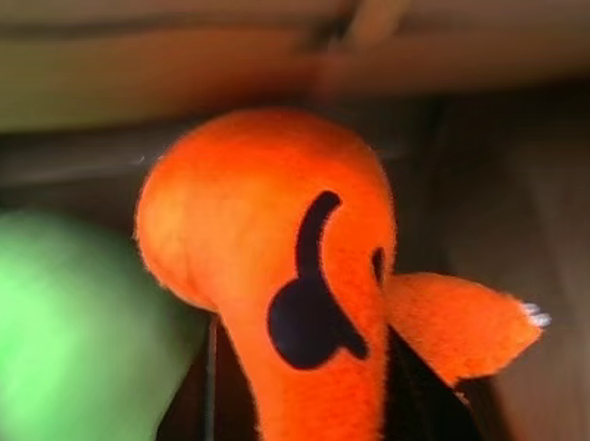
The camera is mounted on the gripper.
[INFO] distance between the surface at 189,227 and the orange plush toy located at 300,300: 2 cm.
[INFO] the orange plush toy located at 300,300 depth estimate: 6 cm.
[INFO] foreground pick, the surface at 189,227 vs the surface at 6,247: The surface at 189,227.
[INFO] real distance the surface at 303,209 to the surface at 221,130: 2 cm.
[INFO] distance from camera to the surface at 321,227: 7 cm.
